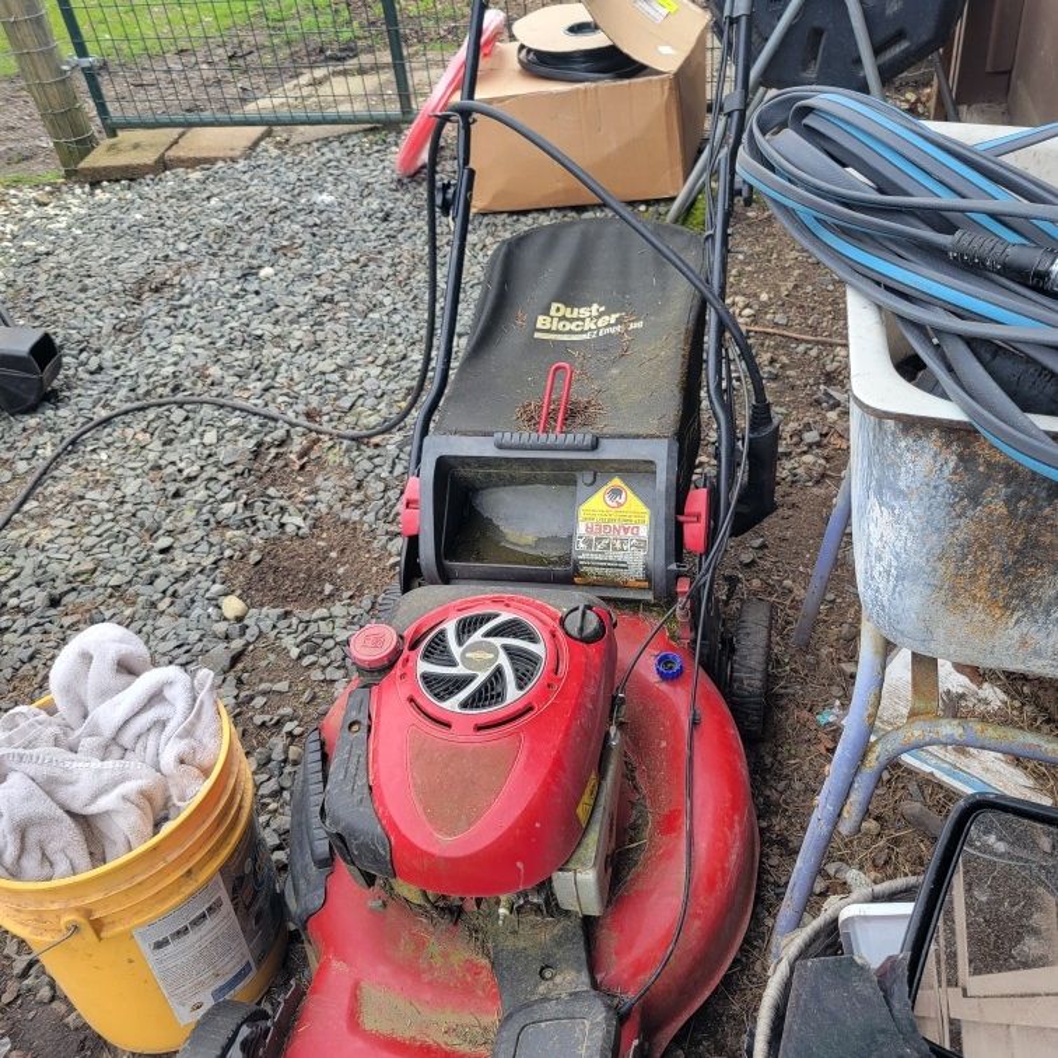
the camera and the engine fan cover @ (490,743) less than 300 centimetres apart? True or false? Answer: True
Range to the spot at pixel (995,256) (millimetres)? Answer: It's 1363 millimetres away.
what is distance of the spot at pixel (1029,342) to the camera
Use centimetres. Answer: Looks like 133.4 centimetres.
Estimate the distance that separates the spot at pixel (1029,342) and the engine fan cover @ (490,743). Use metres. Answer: ~0.663 metres
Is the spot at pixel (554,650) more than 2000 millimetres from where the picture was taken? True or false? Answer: False
